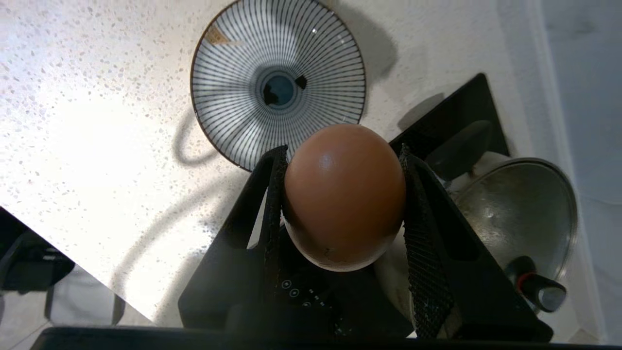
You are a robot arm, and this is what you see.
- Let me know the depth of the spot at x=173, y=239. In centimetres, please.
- ~34.8 cm
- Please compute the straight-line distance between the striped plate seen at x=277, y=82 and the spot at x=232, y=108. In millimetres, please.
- ~54 mm
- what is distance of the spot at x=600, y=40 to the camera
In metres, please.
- ~0.405 m
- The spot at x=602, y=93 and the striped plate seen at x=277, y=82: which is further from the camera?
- the spot at x=602, y=93
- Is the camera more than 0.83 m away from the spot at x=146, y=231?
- no
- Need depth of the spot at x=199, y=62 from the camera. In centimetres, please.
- ~30.2 cm
